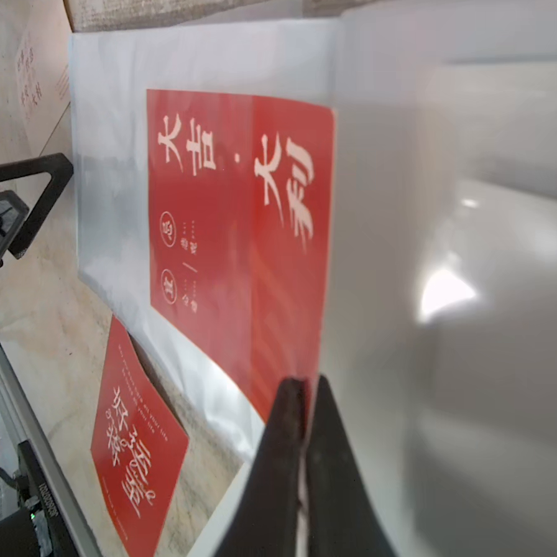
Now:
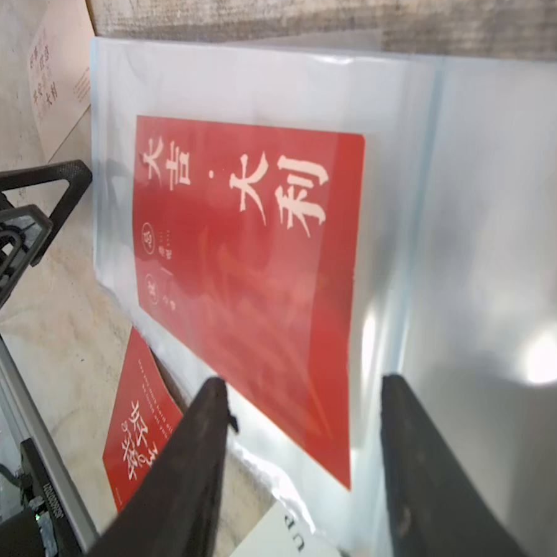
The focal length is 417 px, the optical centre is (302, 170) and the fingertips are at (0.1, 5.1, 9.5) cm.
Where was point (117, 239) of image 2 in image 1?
[95, 227]
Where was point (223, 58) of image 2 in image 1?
[175, 39]
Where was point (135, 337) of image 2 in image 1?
[115, 323]
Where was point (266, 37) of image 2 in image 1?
[212, 15]
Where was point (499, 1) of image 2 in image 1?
out of view
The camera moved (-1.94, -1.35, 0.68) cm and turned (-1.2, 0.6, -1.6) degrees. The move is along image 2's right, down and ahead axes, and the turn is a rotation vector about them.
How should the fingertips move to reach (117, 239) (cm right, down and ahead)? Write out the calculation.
In image 1: (95, 227)
Lens distortion: small
With the camera's turn undone = (95, 227) rotated by (1.2, -0.6, 1.6) degrees = (89, 213)
Shift in x = 89 - 117 = -28 px
Pixels from centre = 89 - 302 = -213 px
Depth = (focal length · move right - pixels from centre · move ahead) / shift = (417 · (-1.94) - (-213) · 0.68) / (-28) = (-808.98 - (-144.84)) / (-28) = -664.14 / (-28) = 23.7 cm
Right of the camera ≈ -10.5 cm
Down from the camera ≈ 3.6 cm
Offset = (right, down, depth) - fingertips = (-10.5, 3.6, 23.7) - (0.1, 5.1, 9.5) = (-10.6, -1.5, 14.2) cm
Is that point where the fingertips would close? no
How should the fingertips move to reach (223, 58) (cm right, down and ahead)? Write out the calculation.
In image 1: (175, 39)
Lens distortion: small
With the camera's turn undone = (175, 39) rotated by (1.2, -0.6, 1.6) degrees = (173, 25)
Shift in x = 173 - 223 = -50 px
Pixels from centre = 173 - 302 = -129 px
Depth = (focal length · move right - pixels from centre · move ahead) / shift = (417 · (-1.94) - (-129) · 0.68) / (-50) = (-808.98 - (-87.72)) / (-50) = -721.26 / (-50) = 14.4 cm
Right of the camera ≈ -2.7 cm
Down from the camera ≈ -3.6 cm
Offset = (right, down, depth) - fingertips = (-2.7, -3.6, 14.4) - (0.1, 5.1, 9.5) = (-2.8, -8.7, 4.9) cm
Is that point where the fingertips would close? no
